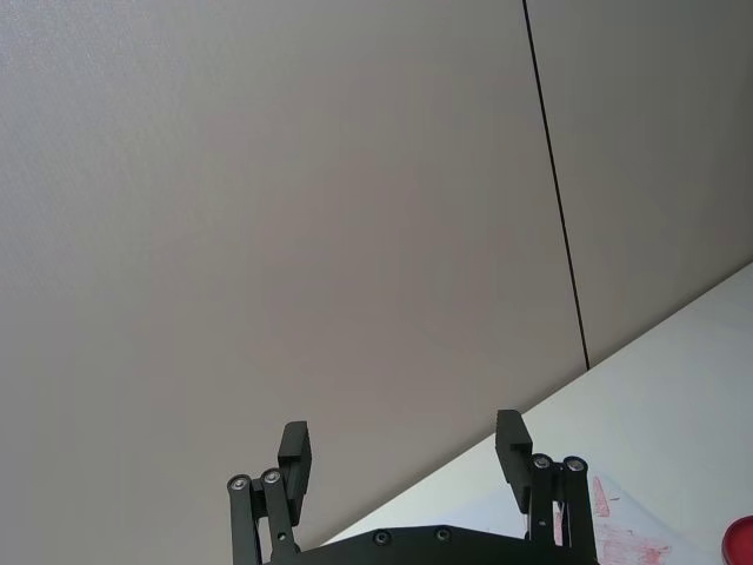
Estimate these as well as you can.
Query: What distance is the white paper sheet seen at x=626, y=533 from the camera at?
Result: 322 millimetres
